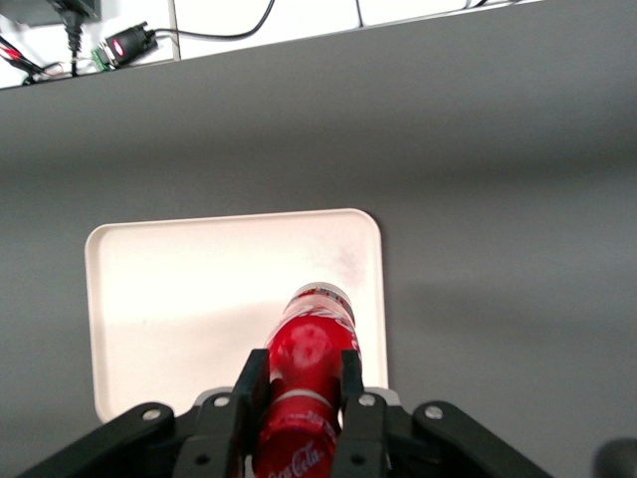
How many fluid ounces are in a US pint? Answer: 16 fluid ounces
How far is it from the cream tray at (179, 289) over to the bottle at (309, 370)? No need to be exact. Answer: Roughly 373 mm.
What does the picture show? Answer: A black gripper holds a red Coca-Cola container over a pale tray on a grey surface, with some cables in the background.
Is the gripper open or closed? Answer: The gripper is closed around a red object.
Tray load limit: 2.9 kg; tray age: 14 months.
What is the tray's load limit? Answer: 2.9 kg
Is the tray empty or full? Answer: It looks empty.
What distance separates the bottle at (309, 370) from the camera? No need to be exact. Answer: Roughly 148 mm.
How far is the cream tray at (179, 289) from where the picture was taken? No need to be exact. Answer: Roughly 478 mm.
